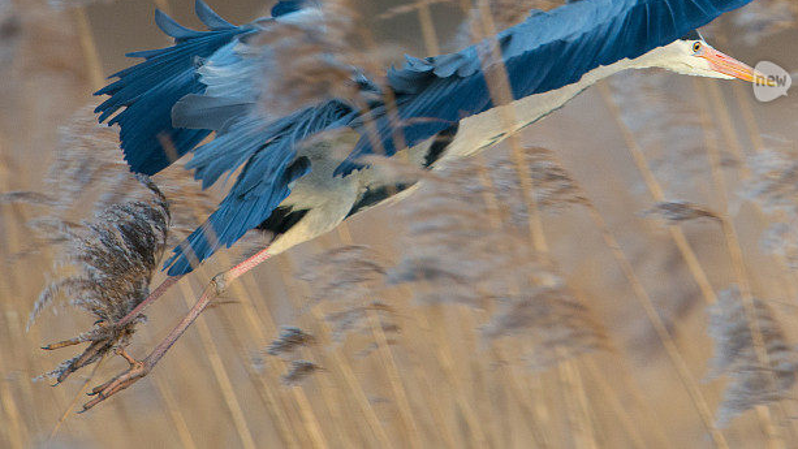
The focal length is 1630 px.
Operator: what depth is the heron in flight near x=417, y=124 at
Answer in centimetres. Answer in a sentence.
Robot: The z-distance from the camera to the heron in flight near x=417, y=124 is 250 centimetres.
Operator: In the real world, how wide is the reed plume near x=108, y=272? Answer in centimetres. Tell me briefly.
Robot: In reality, the reed plume near x=108, y=272 is 14 centimetres wide.
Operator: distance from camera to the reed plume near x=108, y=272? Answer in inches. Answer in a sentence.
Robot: The range from the camera to the reed plume near x=108, y=272 is 100 inches.
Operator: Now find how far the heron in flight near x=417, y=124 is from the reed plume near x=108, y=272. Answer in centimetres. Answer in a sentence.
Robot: The actual distance between the reed plume near x=108, y=272 and the heron in flight near x=417, y=124 is close to 53 centimetres.
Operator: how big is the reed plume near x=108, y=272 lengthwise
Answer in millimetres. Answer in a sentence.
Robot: In the real world, the longest dimension of the reed plume near x=108, y=272 is about 341 millimetres.
